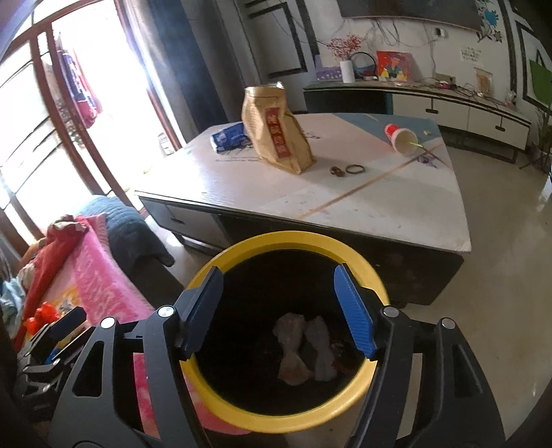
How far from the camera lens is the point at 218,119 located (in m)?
1.800

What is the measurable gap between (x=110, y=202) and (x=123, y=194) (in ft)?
2.561

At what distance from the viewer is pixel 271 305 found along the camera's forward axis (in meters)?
0.396

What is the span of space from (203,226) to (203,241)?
0.150 m

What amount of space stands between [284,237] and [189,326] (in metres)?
0.249

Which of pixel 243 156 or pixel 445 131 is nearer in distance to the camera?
pixel 243 156

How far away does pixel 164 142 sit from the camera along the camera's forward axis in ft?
8.406

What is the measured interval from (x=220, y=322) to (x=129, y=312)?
5.84 inches

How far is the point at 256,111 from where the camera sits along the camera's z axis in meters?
0.515

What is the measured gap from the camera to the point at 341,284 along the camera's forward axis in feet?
0.344

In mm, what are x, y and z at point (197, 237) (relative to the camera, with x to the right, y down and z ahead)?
(-345, 78, 887)

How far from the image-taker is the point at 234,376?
274 mm

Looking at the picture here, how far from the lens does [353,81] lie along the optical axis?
1.383 metres

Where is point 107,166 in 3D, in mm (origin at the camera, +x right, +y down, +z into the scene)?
(-1369, -431, 1282)

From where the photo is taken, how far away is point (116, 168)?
1.929 m

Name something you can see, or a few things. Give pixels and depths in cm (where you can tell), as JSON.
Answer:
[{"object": "dark cushion", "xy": [128, 227], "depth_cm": 64.1}, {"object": "hair tie", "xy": [355, 169]}, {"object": "brown paper bag", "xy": [276, 134], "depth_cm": 51.7}, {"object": "tipped red cup", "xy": [400, 136], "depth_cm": 49.5}, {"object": "TV cabinet", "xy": [449, 107]}, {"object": "low table", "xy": [362, 203], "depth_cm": 43.5}]

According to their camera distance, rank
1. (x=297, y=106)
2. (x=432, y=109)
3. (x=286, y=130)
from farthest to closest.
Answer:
(x=297, y=106) → (x=432, y=109) → (x=286, y=130)

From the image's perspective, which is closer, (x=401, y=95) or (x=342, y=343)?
(x=342, y=343)
